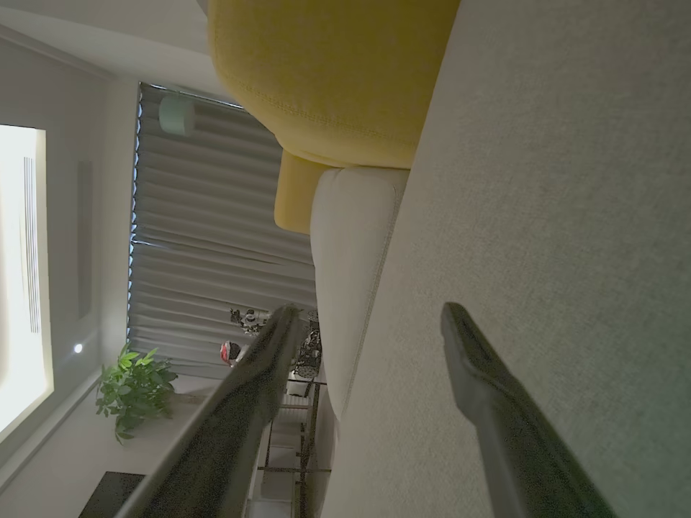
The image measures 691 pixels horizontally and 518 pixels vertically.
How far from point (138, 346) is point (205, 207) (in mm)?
1775

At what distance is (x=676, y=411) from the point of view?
102 mm

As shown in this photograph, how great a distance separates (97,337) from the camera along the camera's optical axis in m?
3.866

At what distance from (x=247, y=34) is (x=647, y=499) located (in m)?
0.592

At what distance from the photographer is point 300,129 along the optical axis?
57.6 cm

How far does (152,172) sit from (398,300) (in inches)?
153.23

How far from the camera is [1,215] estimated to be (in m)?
2.510

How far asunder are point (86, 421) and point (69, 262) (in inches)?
56.48

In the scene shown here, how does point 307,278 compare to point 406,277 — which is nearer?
point 406,277

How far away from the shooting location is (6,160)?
8.036 ft

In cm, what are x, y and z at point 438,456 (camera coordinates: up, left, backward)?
(-12.8, -6.0, -21.7)

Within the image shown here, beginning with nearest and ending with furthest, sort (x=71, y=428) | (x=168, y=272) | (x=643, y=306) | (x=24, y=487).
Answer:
(x=643, y=306), (x=24, y=487), (x=71, y=428), (x=168, y=272)

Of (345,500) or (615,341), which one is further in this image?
(345,500)

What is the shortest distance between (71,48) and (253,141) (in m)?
1.503

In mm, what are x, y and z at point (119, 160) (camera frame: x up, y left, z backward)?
(935, 2146, -3533)

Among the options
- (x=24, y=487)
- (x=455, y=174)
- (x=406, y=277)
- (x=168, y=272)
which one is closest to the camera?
(x=455, y=174)

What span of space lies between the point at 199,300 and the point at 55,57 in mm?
2338

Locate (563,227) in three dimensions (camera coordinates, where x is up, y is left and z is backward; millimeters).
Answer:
(15, -101, -160)

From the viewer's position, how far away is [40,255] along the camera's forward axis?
2819 millimetres

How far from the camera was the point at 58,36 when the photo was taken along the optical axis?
2024 millimetres

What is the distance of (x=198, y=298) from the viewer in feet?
12.919

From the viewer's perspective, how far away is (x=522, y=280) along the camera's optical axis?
0.587 feet

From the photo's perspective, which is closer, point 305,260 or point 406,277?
point 406,277
